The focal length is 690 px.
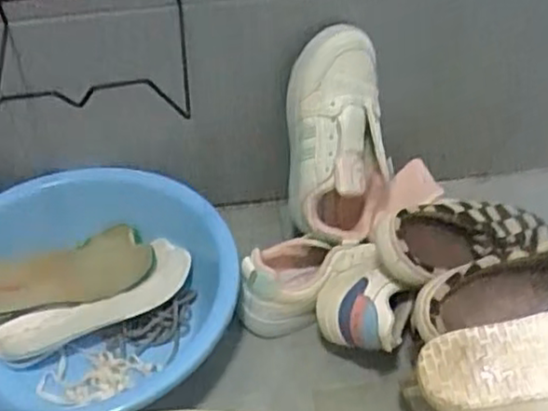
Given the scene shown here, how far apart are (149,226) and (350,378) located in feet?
0.982

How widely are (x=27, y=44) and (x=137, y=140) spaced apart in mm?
313

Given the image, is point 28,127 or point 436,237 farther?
point 28,127

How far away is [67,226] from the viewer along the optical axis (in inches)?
32.54

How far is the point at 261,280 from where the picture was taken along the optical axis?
725 mm

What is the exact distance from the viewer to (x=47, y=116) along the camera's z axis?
1.006 metres

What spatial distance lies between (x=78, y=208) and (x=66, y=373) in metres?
0.198

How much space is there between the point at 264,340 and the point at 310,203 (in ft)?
0.525

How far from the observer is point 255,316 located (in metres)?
0.744

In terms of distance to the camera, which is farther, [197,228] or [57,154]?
[57,154]

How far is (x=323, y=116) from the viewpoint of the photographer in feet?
2.407

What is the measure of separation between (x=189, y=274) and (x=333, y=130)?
0.236 meters

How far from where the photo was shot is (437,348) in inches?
23.61

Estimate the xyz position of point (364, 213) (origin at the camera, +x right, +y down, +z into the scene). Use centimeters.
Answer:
(10.4, 1.0, 78.4)

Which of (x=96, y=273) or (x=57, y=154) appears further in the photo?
(x=57, y=154)

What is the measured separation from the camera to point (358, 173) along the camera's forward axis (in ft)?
2.405

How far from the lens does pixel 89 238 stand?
84.0 cm

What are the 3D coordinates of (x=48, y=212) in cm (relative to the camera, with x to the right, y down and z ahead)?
(-26.7, 0.8, 81.8)

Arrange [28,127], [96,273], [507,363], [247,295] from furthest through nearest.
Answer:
[28,127]
[96,273]
[247,295]
[507,363]

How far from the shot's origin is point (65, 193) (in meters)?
0.818

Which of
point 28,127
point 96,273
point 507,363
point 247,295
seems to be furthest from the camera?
point 28,127

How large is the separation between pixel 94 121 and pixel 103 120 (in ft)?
0.045

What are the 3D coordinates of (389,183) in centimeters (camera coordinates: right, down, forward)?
(13.2, -2.6, 78.6)
